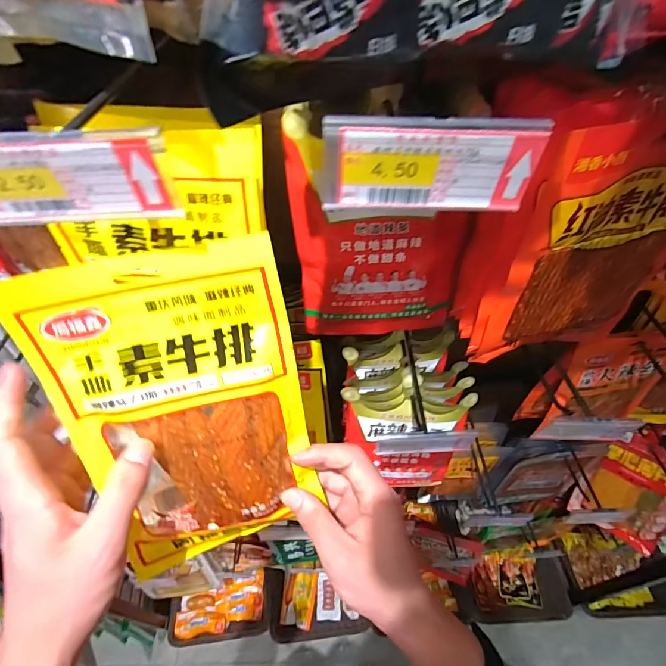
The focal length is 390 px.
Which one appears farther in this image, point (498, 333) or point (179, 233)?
point (498, 333)

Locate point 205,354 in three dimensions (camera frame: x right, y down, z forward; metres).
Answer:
(-0.086, 0.015, 0.263)

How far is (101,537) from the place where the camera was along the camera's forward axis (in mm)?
225

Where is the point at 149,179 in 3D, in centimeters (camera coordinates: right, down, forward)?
(-8.9, -7.4, 18.8)

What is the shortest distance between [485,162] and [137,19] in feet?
0.55

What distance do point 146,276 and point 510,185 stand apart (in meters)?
0.21

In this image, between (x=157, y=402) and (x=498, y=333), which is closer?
(x=157, y=402)

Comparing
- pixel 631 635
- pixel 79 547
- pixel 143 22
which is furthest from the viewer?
pixel 631 635

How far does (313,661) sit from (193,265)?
56.65 inches

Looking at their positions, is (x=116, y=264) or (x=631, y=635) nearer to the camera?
(x=116, y=264)

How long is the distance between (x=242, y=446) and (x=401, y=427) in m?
0.30

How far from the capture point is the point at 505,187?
195mm

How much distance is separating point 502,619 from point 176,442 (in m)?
1.29

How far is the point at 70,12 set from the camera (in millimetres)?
185

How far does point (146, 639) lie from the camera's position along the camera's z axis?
110.3 centimetres

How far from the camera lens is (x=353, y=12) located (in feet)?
0.47

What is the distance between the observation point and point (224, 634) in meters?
1.13

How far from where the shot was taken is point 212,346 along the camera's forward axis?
263mm

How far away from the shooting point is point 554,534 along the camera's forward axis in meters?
1.24

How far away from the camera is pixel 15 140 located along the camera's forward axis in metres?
0.17

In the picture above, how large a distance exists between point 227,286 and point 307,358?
0.30 metres

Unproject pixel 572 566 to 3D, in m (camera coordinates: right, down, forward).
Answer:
(0.738, 0.718, 1.194)

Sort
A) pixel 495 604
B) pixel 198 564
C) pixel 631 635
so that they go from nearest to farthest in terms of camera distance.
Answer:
pixel 198 564
pixel 495 604
pixel 631 635
